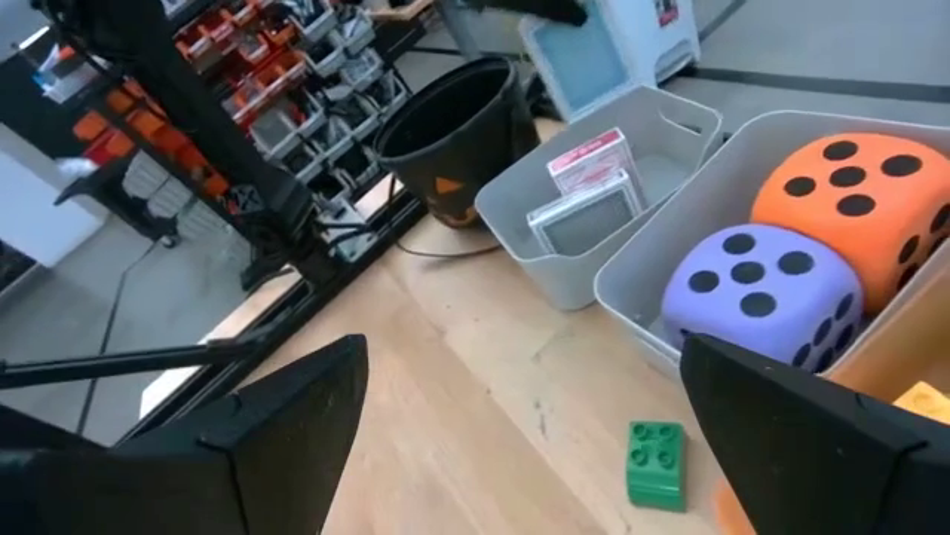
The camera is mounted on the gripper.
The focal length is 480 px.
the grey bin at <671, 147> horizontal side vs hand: Right
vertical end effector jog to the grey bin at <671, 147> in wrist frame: 0.6 cm up
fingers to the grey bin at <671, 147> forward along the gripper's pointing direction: 37.3 cm
